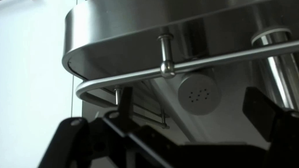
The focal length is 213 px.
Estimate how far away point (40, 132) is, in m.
0.37
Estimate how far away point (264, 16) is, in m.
0.17
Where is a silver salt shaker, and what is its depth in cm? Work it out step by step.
Pixel: (199, 94)
Edges: (178, 98), (219, 88)
Apparent size = sqrt((219 - 178)^2 + (98 - 88)^2) = 42 px
True size ≈ 3.5 cm
Distance from the camera = focal length * true size / apparent size = 213 * 3.5 / 42 = 17.8 cm
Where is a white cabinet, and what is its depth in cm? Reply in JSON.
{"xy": [18, 63], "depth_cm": 44.5}
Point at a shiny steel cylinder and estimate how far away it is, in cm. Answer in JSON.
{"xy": [282, 74], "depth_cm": 17.8}
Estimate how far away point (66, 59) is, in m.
0.21
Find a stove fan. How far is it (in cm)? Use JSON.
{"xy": [146, 10], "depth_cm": 17.8}
